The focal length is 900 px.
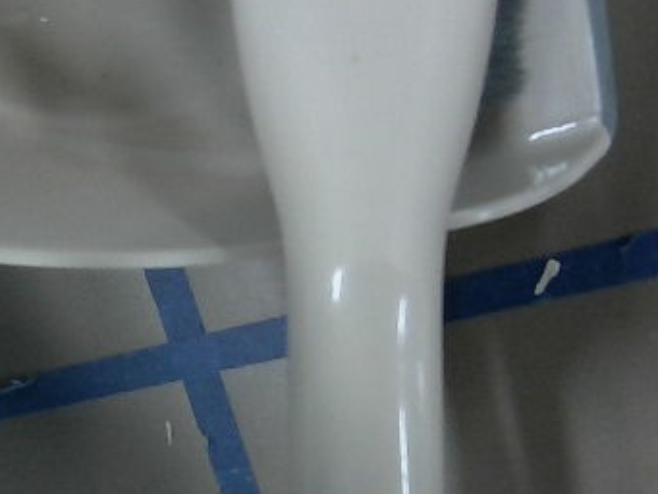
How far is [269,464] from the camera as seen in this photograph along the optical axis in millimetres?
212

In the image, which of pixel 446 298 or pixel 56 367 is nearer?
pixel 446 298

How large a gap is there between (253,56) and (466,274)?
0.077 meters

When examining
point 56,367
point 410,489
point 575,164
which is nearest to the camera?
point 410,489

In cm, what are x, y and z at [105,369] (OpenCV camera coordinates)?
(-5.4, 3.0, 21.4)

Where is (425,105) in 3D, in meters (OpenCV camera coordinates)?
(0.014, -0.020, 0.133)

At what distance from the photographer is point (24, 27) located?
19.1 cm

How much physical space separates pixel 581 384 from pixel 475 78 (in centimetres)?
8.5

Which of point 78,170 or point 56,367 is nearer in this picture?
point 78,170

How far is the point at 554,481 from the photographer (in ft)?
0.658

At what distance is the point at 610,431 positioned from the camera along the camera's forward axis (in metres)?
0.195

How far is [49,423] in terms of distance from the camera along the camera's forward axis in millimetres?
220

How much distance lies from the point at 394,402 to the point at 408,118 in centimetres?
4.2

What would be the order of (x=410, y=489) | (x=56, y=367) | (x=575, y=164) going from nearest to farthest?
(x=410, y=489) < (x=575, y=164) < (x=56, y=367)

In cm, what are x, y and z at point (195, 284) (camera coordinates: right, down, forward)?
(-3.0, 0.9, 20.3)

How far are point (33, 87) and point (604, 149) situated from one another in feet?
0.389

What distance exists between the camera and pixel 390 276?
0.133m

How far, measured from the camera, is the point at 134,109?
0.189 m

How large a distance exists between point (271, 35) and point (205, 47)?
0.180ft

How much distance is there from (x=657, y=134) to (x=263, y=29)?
3.40 inches

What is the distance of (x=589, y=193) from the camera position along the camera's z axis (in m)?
0.183

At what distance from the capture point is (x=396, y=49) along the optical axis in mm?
131

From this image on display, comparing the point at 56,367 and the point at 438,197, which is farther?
the point at 56,367
